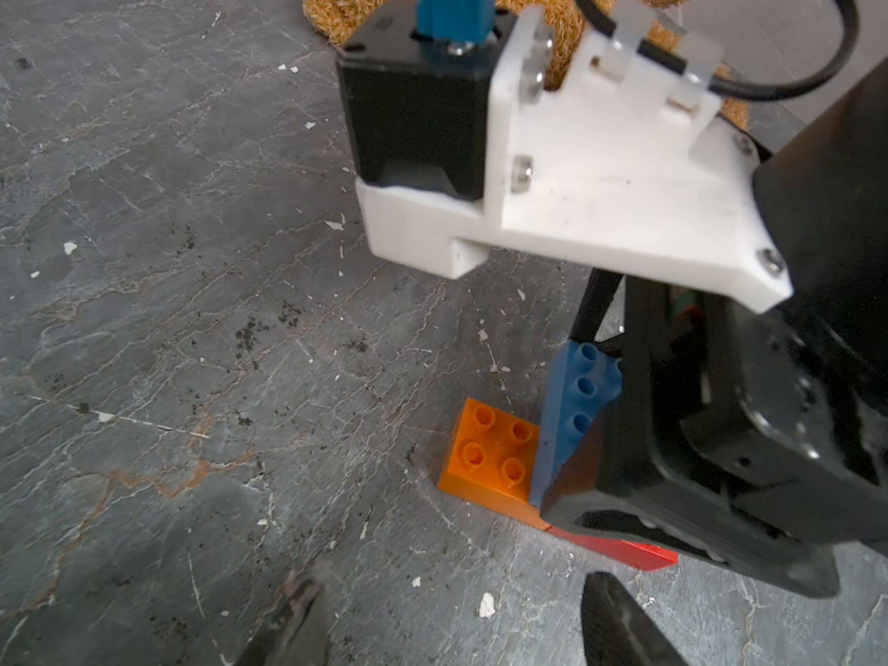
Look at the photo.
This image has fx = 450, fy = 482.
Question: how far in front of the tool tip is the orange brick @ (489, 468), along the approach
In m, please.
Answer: Approx. 0.072 m

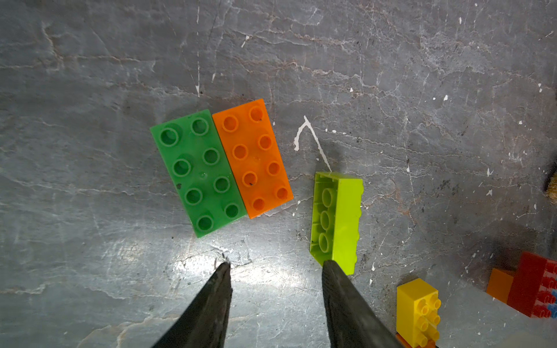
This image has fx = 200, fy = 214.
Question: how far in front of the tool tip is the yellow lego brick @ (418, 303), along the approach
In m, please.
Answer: Approx. 0.044 m

